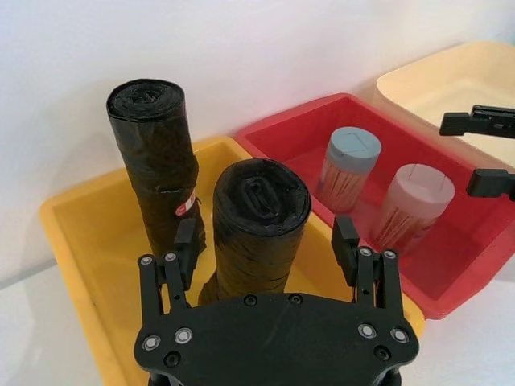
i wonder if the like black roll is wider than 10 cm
no

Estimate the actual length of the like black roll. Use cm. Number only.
12.3

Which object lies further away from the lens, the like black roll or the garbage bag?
like black roll

